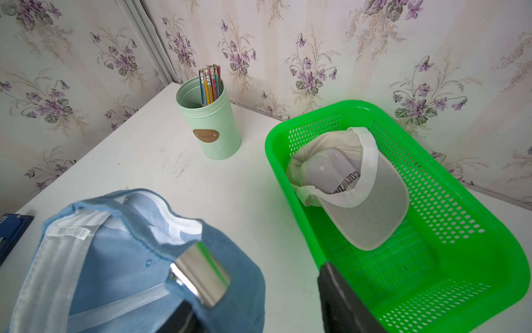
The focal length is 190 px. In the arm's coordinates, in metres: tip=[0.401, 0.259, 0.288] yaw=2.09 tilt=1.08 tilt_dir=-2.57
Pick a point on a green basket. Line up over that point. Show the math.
Green basket: at (289, 124)
Going straight down, the gripper lands at: (281, 296)
Gap right in the image ≈ 0.028 m
Gap up in the image ≈ 0.285 m
Image right, in the arm's axes = (cos(yaw), sin(yaw)) = (cos(2.09), sin(2.09)) = (-0.496, 0.868)
Image up, in the arm's axes = (-sin(yaw), cos(yaw)) = (-0.868, -0.496)
Move = gap right * image right + gap up * image up = 0.028 * (-0.496, 0.868) + 0.285 * (-0.868, -0.496) = (-0.261, -0.117) m
Target = tip + move = (0.401, 0.259) + (-0.261, -0.117) = (0.140, 0.142) m
Length of the move = sqrt((-0.261)^2 + (-0.117)^2) = 0.286 m
Lined up already (within 0.02 m)? 0.286 >= 0.02, so no
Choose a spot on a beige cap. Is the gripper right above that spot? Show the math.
Beige cap: at (354, 188)
Going straight down, the gripper lands at: (281, 296)
Gap right in the image ≈ 0.153 m
Gap up in the image ≈ 0.171 m
Image right, in the arm's axes = (cos(yaw), sin(yaw)) = (cos(2.09), sin(2.09)) = (-0.496, 0.868)
Image up, in the arm's axes = (-sin(yaw), cos(yaw)) = (-0.868, -0.496)
Move = gap right * image right + gap up * image up = 0.153 * (-0.496, 0.868) + 0.171 * (-0.868, -0.496) = (-0.224, 0.048) m
Target = tip + move = (0.401, 0.259) + (-0.224, 0.048) = (0.177, 0.307) m
Length of the move = sqrt((-0.224)^2 + 0.048^2) = 0.229 m
Lined up (within 0.02 m)? 0.229 >= 0.02, so no
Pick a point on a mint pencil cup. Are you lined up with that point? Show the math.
Mint pencil cup: at (210, 126)
Going straight down, the gripper lands at: (281, 296)
Gap right in the image ≈ -0.140 m
Gap up in the image ≈ 0.273 m
Image right, in the arm's axes = (cos(yaw), sin(yaw)) = (cos(2.09), sin(2.09)) = (-0.496, 0.868)
Image up, in the arm's axes = (-sin(yaw), cos(yaw)) = (-0.868, -0.496)
Move = gap right * image right + gap up * image up = -0.140 * (-0.496, 0.868) + 0.273 * (-0.868, -0.496) = (-0.168, -0.257) m
Target = tip + move = (0.401, 0.259) + (-0.168, -0.257) = (0.233, 0.002) m
Length of the move = sqrt((-0.168)^2 + (-0.257)^2) = 0.307 m
Lined up (within 0.02 m)? 0.307 >= 0.02, so no
